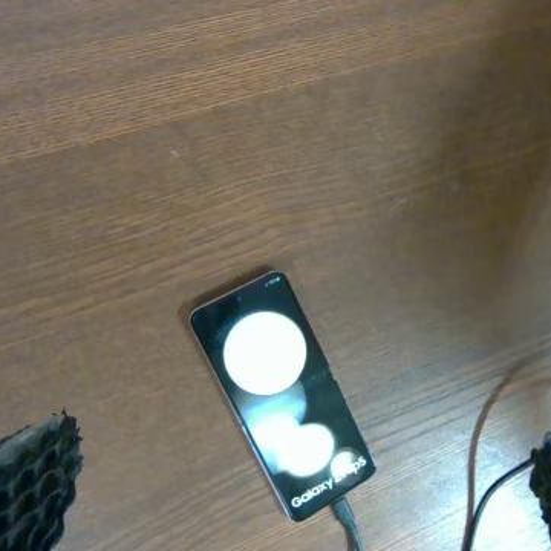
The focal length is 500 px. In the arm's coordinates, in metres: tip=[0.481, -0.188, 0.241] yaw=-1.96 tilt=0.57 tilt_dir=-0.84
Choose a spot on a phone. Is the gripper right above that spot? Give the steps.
Phone: pixel (250, 326)
Going straight down, the gripper lands at: (216, 346)
Error right in the image ≈ 0.022 m
Error up in the image ≈ 0.013 m
Image right, in the arm's axes = (cos(yaw), sin(yaw)) = (cos(-1.96), sin(-1.96)) = (-0.379, -0.925)
Image up, in the arm's axes = (-sin(yaw), cos(yaw)) = (0.925, -0.379)
Move = error right × image right + error up × image up = 0.022 × (-0.379, -0.925) + 0.013 × (0.925, -0.379) = (0.004, -0.025) m
Target = tip + move = (0.481, -0.188) + (0.004, -0.025) = (0.485, -0.213) m
Length of the move = √(0.004² + (-0.025)²) = 0.025 m
Lined up (within 0.02 m)? 0.025 ≥ 0.02, so no
